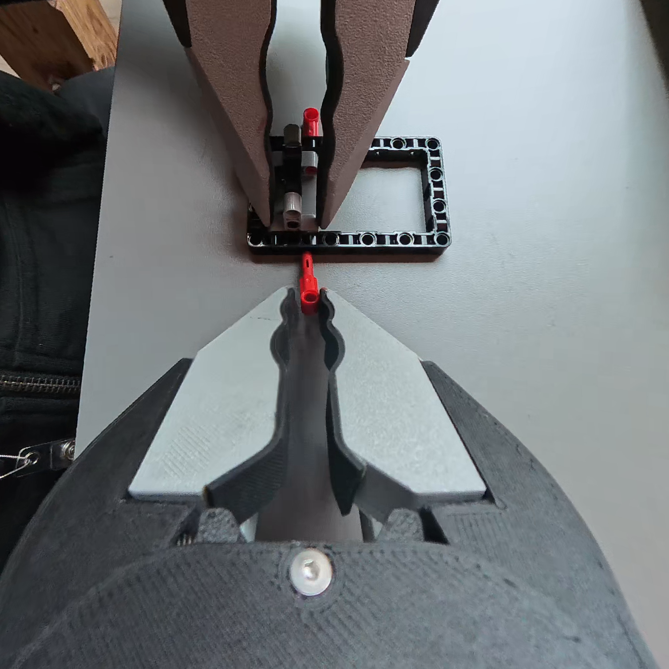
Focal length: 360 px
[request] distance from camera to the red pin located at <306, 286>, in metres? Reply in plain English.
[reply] Relative to the camera, the red pin located at <306, 286> sits at a depth of 0.142 m.
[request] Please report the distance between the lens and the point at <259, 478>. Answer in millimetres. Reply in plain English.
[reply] The range from the camera to the point at <259, 478> is 69 mm.
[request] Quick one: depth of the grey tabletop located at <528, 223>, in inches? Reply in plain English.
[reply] The grey tabletop located at <528, 223> has a depth from the camera of 6.7 in.
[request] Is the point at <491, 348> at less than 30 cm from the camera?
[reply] yes
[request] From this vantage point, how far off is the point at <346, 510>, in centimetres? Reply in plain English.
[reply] The point at <346, 510> lies at roughly 13.4 cm from the camera.
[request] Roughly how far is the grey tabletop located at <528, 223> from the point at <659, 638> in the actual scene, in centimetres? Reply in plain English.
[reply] The grey tabletop located at <528, 223> and the point at <659, 638> sit about 16.3 cm from each other.
